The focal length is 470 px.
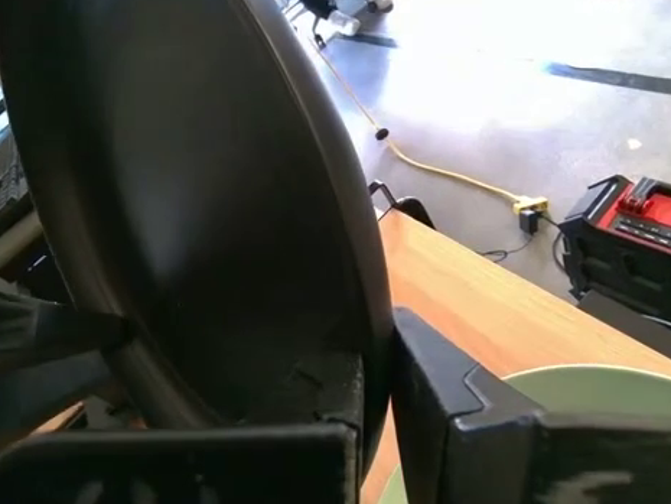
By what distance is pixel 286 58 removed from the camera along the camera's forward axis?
8.2 cm

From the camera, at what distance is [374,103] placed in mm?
2492

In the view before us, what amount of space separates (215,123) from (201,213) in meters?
0.038

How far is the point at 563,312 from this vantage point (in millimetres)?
296

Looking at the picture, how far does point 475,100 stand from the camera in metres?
2.116

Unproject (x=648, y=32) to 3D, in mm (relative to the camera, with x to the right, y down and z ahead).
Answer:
(1265, -887, 1886)

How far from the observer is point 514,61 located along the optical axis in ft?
7.100

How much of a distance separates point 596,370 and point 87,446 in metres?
0.239

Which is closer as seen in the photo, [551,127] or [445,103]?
[551,127]

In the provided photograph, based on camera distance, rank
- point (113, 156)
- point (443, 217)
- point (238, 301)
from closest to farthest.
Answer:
1. point (238, 301)
2. point (113, 156)
3. point (443, 217)

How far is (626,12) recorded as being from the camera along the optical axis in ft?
6.612

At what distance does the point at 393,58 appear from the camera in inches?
105.24

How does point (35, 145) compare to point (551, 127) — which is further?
point (551, 127)

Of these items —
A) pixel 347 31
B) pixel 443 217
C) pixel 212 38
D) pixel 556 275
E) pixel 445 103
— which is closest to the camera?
pixel 212 38

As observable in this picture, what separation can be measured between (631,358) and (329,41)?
331.4cm

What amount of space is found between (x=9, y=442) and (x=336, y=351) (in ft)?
0.692

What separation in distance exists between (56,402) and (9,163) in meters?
0.914

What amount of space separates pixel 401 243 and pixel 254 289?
25.1 cm

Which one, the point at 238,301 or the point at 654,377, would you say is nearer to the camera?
the point at 238,301

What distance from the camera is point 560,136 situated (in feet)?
5.767

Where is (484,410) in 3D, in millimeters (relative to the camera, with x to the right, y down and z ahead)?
(20, 21, 62)

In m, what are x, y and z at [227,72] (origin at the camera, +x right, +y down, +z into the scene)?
(-0.029, -0.047, 0.123)

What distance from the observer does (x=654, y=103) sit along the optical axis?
165.5 cm
